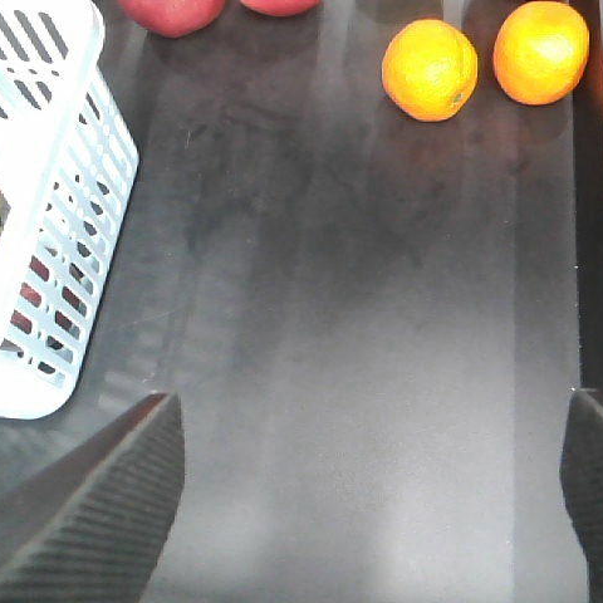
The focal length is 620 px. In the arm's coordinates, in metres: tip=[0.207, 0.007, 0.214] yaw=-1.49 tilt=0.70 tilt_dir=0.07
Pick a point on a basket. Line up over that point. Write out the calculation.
Basket: at (81, 189)
Where the gripper would land: (356, 480)
Error right in the image ~ -0.178 m
Error up in the image ~ 0.172 m
Image right, in the arm's axes = (cos(yaw), sin(yaw)) = (cos(-1.49), sin(-1.49)) = (0.081, -0.997)
Image up, in the arm's axes = (-sin(yaw), cos(yaw)) = (0.997, 0.081)
Move = error right * image right + error up * image up = -0.178 * (0.081, -0.997) + 0.172 * (0.997, 0.081) = (0.157, 0.191) m
Goal = tip + move = (0.207, 0.007) + (0.157, 0.191) = (0.364, 0.198) m
Distance to move = sqrt(0.157**2 + 0.191**2) = 0.247 m
Lined up before moving (within 0.02 m)? 0.247 >= 0.02, so no
